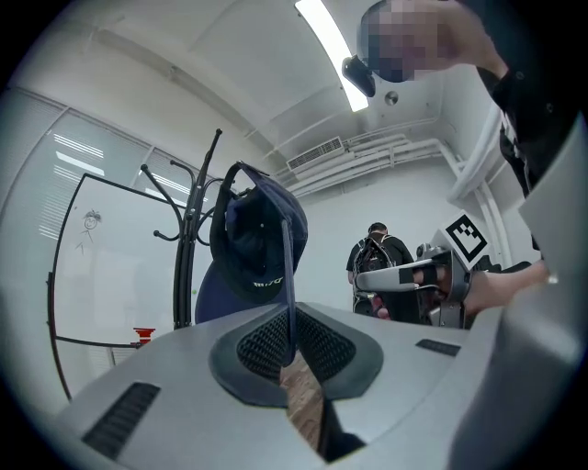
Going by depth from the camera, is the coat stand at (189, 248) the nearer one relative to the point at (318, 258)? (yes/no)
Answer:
yes
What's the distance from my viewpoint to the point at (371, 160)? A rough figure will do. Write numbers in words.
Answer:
one hundred seventy-eight centimetres
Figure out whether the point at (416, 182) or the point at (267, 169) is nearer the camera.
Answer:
the point at (416, 182)
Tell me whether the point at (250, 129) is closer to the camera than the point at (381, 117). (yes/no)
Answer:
no
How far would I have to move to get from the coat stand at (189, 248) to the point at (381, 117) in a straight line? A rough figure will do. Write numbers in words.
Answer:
two hundred seventy-one centimetres
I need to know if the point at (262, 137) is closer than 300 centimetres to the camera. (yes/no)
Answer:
yes
